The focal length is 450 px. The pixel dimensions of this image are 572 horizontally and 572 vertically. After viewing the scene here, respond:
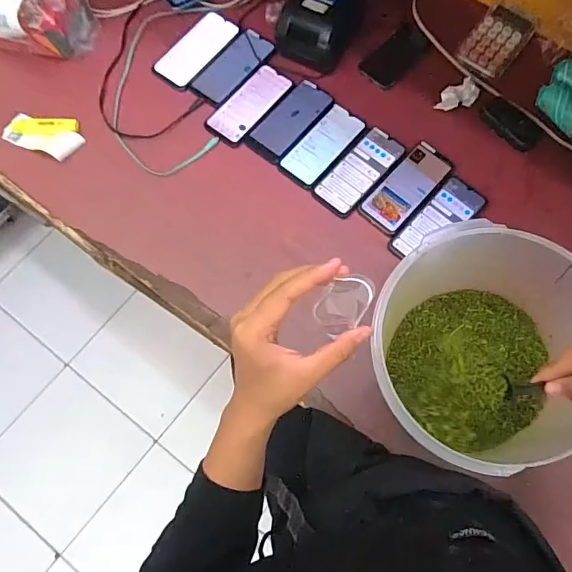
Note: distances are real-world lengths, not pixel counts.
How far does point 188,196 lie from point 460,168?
1.498ft

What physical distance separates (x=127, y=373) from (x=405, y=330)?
4.088 ft

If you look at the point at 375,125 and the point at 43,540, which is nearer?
the point at 375,125

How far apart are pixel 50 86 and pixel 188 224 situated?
0.392m

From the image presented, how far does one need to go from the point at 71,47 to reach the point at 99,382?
3.453 feet

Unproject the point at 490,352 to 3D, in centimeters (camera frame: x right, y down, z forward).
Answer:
(28.0, 9.0, 56.8)

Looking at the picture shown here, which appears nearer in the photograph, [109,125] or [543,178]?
[543,178]

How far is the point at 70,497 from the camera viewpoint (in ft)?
4.967

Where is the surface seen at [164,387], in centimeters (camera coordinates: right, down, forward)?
(-39.2, 34.7, 157.3)

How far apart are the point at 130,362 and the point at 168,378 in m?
0.149

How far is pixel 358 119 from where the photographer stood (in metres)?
0.789

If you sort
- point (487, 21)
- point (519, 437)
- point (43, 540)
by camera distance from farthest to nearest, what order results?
point (43, 540), point (487, 21), point (519, 437)

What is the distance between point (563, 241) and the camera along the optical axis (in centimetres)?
66.4

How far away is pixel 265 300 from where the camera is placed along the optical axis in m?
0.330

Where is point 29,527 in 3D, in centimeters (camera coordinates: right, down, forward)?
(-77.4, 75.2, 149.1)

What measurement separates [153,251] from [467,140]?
55.4 centimetres

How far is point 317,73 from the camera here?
839 mm

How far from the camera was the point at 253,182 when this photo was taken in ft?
2.593

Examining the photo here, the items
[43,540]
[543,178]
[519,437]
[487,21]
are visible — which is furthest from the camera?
[43,540]

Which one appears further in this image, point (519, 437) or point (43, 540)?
point (43, 540)

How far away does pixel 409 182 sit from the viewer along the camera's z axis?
73.4 cm

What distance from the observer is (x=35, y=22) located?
34.15 inches

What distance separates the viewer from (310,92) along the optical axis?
830 mm
